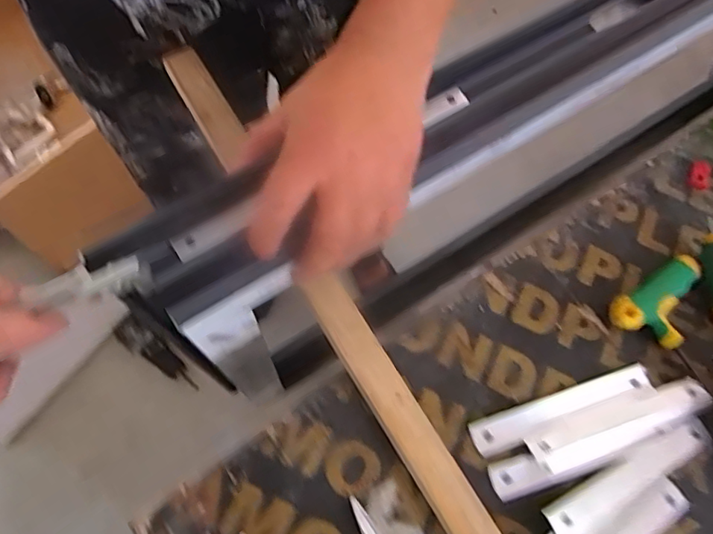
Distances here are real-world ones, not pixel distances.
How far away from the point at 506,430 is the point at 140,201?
4.447 feet

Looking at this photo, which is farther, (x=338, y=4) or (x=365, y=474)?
(x=338, y=4)

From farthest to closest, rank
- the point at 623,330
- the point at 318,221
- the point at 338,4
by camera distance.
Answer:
the point at 338,4, the point at 623,330, the point at 318,221

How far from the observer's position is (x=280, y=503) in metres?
0.343

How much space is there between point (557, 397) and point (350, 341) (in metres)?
0.152

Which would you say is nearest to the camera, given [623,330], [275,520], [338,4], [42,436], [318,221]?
[318,221]

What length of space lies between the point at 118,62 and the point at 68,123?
987 mm

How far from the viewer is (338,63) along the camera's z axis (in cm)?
31.9

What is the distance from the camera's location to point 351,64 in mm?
317

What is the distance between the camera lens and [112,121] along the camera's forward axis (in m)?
0.556

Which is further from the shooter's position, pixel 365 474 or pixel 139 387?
pixel 139 387

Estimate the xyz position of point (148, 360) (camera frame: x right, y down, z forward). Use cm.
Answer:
(-44.5, 20.0, 115.4)

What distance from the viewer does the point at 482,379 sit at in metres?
0.383

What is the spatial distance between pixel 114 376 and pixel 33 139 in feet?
2.019

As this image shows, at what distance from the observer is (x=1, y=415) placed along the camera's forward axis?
1.106m

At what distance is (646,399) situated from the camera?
0.388m

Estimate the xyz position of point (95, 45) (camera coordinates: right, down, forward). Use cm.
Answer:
(-22.2, -18.8, 46.1)

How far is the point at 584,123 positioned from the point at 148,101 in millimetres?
1213

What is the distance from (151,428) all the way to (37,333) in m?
0.892

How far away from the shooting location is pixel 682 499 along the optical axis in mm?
364

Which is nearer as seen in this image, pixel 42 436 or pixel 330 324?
pixel 330 324

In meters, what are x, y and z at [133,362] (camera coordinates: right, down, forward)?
(-0.477, 0.204, 1.159)

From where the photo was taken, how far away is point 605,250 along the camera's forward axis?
0.423 metres
